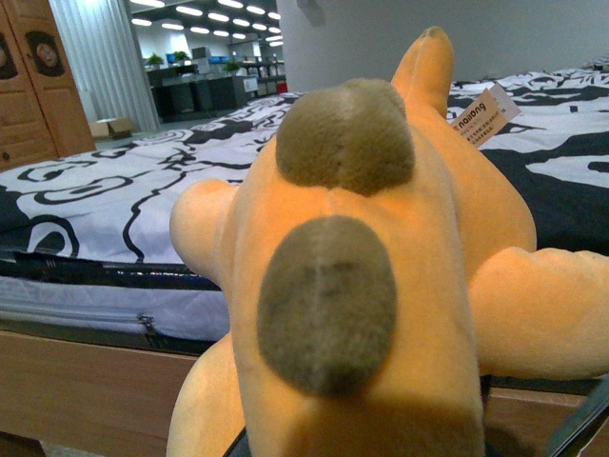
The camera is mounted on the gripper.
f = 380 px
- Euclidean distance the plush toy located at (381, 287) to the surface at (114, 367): 15.5 in.
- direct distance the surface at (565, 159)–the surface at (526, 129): 6.4 in.
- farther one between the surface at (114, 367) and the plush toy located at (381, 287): The surface at (114, 367).
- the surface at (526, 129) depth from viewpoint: 19.1 in.
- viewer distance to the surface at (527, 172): 12.7 in.
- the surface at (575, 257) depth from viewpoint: 4.7 in.
